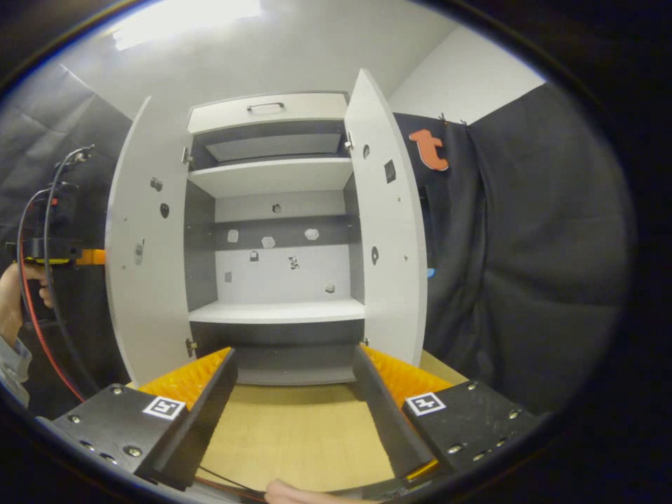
Question: Range to the handle @ (265, 108)? (in meters)
Answer: ~0.483 meters

Question: Guess how far pixel (222, 170) is from the lens. (in meters)
Answer: ~0.457 meters

Question: I need the actual distance from pixel (248, 288) to the handle @ (265, 108), not the on-screen one. (in meters)
Answer: ~0.673 meters

Question: From the camera's point of view, which is nearer: pixel (299, 100) or pixel (274, 232)?
Answer: pixel (299, 100)

Question: Is it pixel (262, 187) or pixel (459, 213) that's farther from the camera?
Answer: pixel (459, 213)

Question: Tell me how far into the scene pixel (208, 230) sits, measured from the camera. (in meters)
Answer: ~0.636 meters

